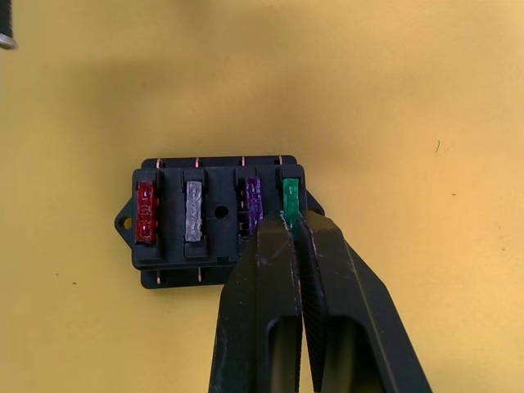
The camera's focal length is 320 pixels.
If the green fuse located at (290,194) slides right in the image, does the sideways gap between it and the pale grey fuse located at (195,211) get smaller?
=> no
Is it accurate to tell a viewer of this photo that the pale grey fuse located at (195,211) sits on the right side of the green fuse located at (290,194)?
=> no
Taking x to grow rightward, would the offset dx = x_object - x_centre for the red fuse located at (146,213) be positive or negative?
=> negative
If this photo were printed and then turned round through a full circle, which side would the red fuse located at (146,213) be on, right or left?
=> left
